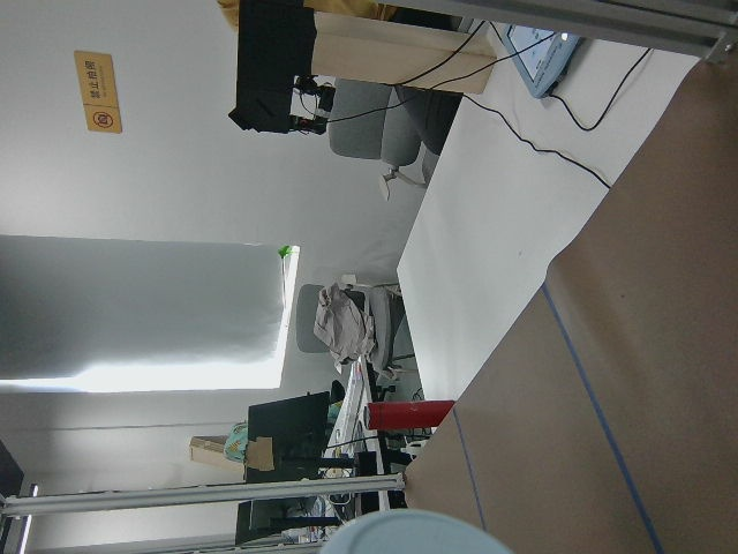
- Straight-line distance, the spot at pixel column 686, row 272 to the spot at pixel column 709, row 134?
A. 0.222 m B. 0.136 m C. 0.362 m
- B.
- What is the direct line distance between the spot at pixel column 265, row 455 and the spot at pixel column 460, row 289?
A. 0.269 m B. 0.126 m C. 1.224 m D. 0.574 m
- C.
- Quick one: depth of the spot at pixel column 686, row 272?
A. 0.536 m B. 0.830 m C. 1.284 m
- A.
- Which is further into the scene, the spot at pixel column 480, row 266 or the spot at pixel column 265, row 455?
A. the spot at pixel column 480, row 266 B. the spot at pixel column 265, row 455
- B.
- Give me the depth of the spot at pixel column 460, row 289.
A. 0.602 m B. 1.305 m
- B.
